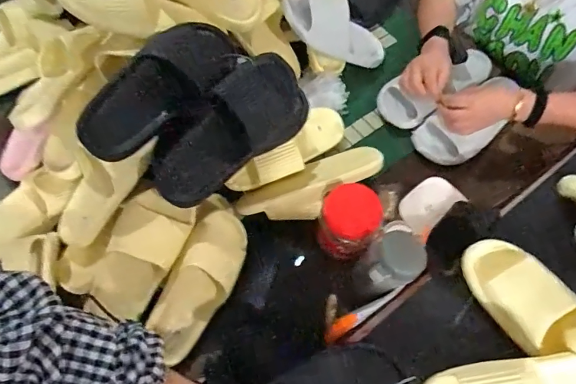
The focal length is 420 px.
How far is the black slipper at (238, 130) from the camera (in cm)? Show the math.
Opposite edges: (152, 180), (296, 80)
True span across the line of sight ~ 28.0 cm
Apparent span = sqrt((296 - 152)**2 + (180 - 80)**2) = 175 px
Distance from the camera = focal length * true span / apparent span = 420 * 28.0 / 175 = 67.2 cm
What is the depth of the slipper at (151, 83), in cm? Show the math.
Opposite edges: (217, 27), (94, 156)
True span across the line of sight ~ 26.6 cm
Apparent span = sqrt((217 - 94)**2 + (156 - 27)**2) = 178 px
Distance from the camera = focal length * true span / apparent span = 420 * 26.6 / 178 = 62.8 cm
